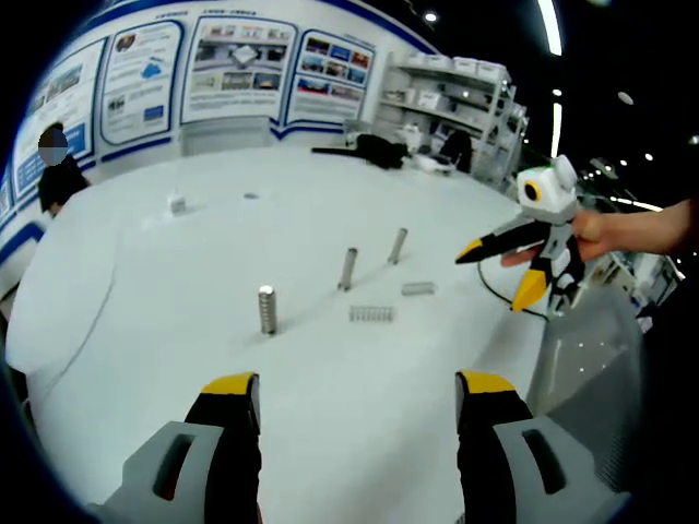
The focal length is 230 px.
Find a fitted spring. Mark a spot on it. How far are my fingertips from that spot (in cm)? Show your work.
Where the fingertips would meet: pixel (359, 375), depth ≈ 11.6 cm
Fitted spring: pixel (360, 313), depth ≈ 26.1 cm
Ahead = object depth - fingertip depth = 26.1 - 11.6 = 14.5 cm
Right of the fingertips ≈ 0.5 cm
Down from the fingertips ≈ -0.5 cm
Total distance = √(ahead² + right² + down²) = √(14.5² + 0.5² + (-0.5)²) = 14.5 cm
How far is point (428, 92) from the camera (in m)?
2.00
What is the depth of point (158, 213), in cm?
33.9
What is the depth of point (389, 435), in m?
0.16
